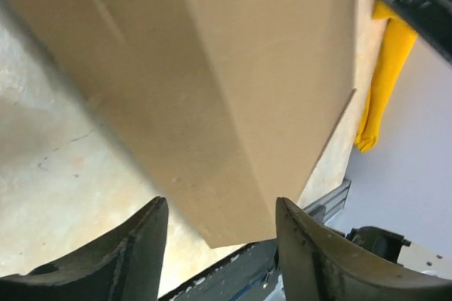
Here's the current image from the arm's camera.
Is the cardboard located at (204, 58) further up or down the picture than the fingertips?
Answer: up
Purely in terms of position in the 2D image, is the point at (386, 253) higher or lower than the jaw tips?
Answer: lower
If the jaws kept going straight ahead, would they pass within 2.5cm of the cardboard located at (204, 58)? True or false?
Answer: false
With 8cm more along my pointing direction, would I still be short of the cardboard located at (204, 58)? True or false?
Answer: false
